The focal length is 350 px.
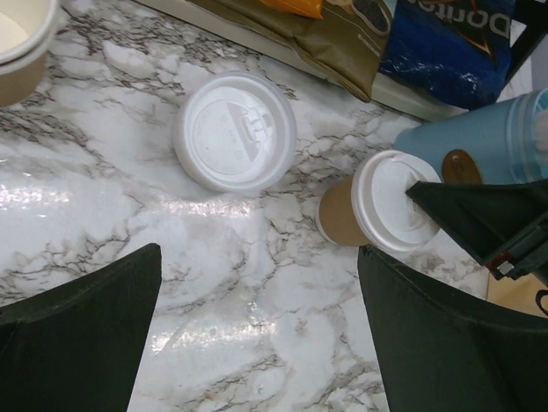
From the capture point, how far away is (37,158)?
0.788 feet

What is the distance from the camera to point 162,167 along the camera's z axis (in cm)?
28.5

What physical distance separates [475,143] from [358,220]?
0.178 m

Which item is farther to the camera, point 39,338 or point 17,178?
point 17,178

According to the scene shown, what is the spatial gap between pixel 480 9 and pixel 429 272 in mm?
328

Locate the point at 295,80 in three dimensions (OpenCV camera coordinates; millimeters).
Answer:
(22, -132, 364)

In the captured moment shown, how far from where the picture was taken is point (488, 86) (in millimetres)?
392

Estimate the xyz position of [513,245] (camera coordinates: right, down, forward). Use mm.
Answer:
(172, 28, 245)

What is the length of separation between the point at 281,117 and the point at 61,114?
16.5cm

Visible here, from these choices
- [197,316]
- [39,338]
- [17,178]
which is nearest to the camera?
[39,338]

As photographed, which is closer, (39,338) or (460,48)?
(39,338)

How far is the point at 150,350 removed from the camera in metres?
0.270

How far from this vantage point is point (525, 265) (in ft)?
0.790

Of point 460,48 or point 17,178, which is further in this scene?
point 460,48

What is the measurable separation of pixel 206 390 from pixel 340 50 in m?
0.327

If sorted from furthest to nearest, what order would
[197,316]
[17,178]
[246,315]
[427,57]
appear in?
[427,57], [246,315], [197,316], [17,178]

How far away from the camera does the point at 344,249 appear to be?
38.3 centimetres

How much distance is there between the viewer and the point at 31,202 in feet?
0.776

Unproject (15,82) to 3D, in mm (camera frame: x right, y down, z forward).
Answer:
(-142, -68, 188)

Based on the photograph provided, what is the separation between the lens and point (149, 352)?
269mm

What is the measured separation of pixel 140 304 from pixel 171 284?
0.165 m

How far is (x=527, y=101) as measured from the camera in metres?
0.327

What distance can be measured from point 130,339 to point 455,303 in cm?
10.1
